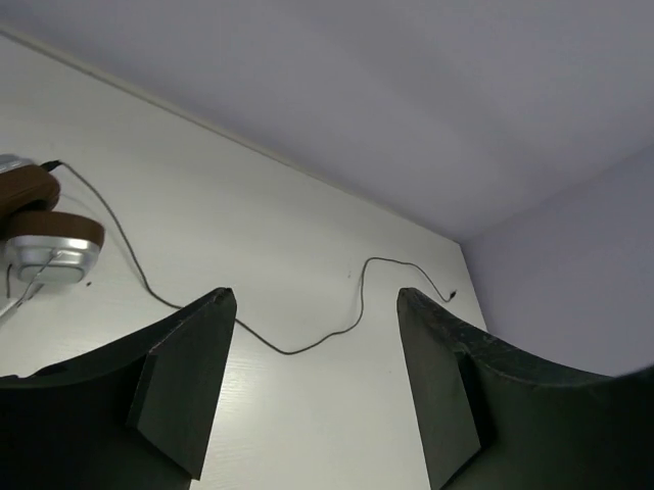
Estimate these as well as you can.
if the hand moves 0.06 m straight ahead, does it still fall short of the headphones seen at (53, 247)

Yes.

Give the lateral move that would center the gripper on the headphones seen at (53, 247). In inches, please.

Left 8.7 in.

